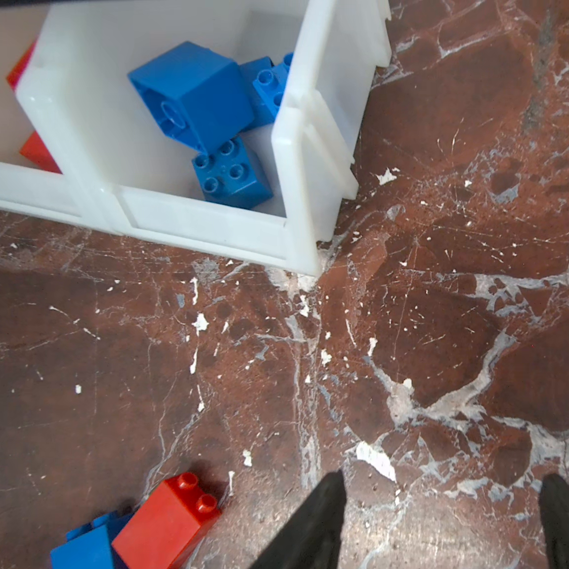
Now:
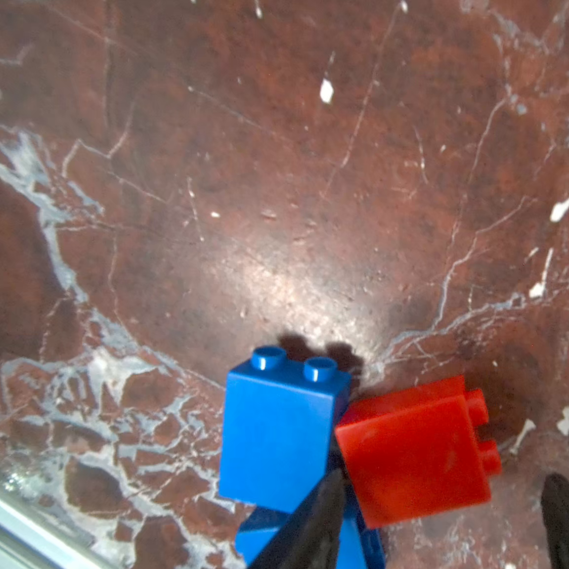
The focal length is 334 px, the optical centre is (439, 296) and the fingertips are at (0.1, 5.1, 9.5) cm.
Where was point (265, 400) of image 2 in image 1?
[72, 552]
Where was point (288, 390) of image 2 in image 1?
[82, 539]
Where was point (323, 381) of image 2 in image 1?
[103, 523]
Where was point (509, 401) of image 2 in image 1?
[215, 468]
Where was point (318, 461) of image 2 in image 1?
out of view
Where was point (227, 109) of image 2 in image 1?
[37, 424]
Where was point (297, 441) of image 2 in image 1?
[95, 566]
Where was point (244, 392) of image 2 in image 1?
[61, 556]
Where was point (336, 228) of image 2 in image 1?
[101, 443]
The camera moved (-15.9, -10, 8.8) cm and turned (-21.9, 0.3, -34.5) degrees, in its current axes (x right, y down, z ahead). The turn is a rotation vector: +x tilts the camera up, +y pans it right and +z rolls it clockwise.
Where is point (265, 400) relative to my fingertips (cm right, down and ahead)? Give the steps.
Match in image 1: (72, 552)
Lens distortion: small, but non-square pixels can throw off triangulation
Estimated depth ≈ 9.4 cm
Right of the camera ≈ -4.9 cm
Down from the camera ≈ 2.7 cm
From the fingertips = (right, down, depth) - fingertips = (-4.9, 2.7, 9.4) - (0.1, 5.1, 9.5) = (-5.0, -2.4, -0.1) cm
Between the fingers? no
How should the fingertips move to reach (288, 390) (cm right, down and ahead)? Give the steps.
Match in image 1: (82, 539)
Lens distortion: small
With the camera's turn undone = (82, 539) rotated by (21.9, -0.3, 34.5) degrees = (67, 173)
Shift in x = 67 - 288 = -221 px
Pixels from centre = 67 - 439 = -372 px
Depth = (focal length * move right - pixels from centre * move ahead) / shift = (334 * (-15.9) - (-372) * 8.8) / (-221) = (-5310.6 - (-3273.6)) / (-221) = -2037 / (-221) = 9.2 cm
Right of the camera ≈ -4.2 cm
Down from the camera ≈ 2.4 cm
From the fingertips = (right, down, depth) - fingertips = (-4.2, 2.4, 9.2) - (0.1, 5.1, 9.5) = (-4.3, -2.7, -0.3) cm
Between the fingers? no
